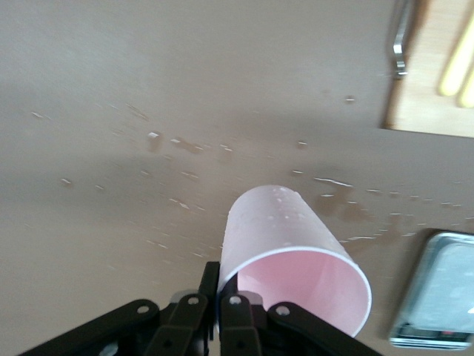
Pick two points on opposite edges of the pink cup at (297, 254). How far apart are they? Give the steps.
Actual size ≈ 7.9 cm
Edges: (225, 232), (365, 275)
Apparent size = √((365 - 225)² + (275 - 232)²) = 146 px
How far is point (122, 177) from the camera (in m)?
0.34
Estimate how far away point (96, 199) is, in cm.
34.4
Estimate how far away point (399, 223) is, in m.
0.41
